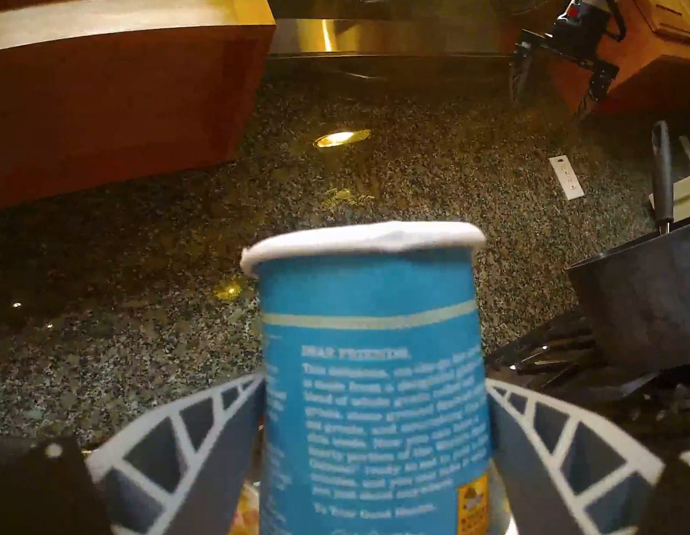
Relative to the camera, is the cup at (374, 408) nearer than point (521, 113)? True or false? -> true
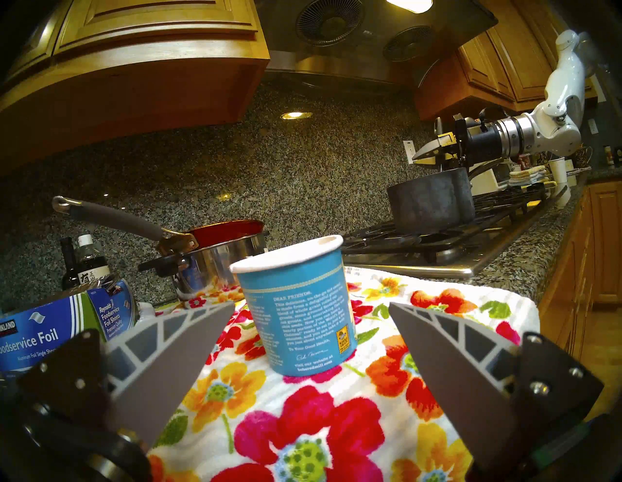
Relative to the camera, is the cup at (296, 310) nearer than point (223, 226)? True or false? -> true
